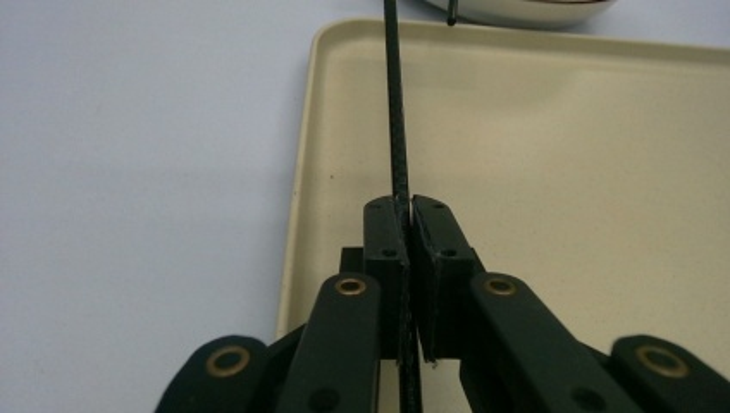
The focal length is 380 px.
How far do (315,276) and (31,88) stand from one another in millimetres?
165

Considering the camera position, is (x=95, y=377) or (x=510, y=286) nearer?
(x=510, y=286)

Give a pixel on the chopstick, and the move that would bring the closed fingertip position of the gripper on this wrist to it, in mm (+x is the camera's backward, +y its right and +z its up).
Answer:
[395, 104], offset (-20, 1, 44)

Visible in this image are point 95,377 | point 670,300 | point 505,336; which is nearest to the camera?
point 505,336

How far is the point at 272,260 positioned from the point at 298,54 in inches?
5.28

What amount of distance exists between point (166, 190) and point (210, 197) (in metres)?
0.02

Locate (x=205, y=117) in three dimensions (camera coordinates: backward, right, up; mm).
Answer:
(-170, -73, 41)

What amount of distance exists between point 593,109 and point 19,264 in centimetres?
25.7

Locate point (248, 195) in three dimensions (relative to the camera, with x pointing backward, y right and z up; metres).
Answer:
(-0.144, -0.045, 0.004)

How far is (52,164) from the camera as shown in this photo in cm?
14.4

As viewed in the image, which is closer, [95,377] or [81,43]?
[95,377]

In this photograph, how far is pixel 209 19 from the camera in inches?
8.91

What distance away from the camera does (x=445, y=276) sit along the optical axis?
0.241 feet

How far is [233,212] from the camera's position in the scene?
0.14m

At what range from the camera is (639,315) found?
125 millimetres

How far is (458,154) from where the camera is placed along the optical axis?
0.548ft

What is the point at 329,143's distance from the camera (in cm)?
16.3

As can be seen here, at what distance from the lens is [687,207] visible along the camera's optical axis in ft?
0.53
